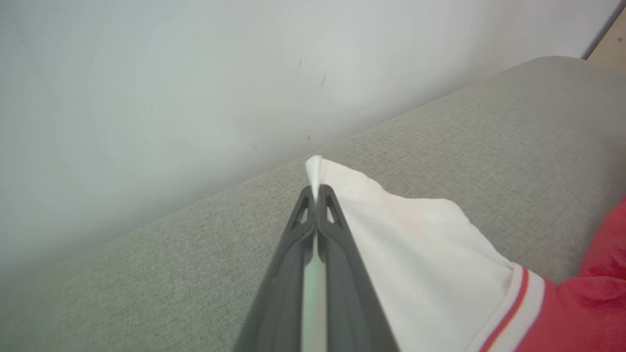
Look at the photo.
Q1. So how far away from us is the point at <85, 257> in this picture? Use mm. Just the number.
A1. 174

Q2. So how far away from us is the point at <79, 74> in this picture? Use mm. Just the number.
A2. 199

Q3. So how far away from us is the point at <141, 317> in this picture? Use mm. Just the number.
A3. 141

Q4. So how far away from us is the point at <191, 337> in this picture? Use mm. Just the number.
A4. 133

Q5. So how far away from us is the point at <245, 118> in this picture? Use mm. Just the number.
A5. 309

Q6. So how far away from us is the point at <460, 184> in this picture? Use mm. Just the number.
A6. 217

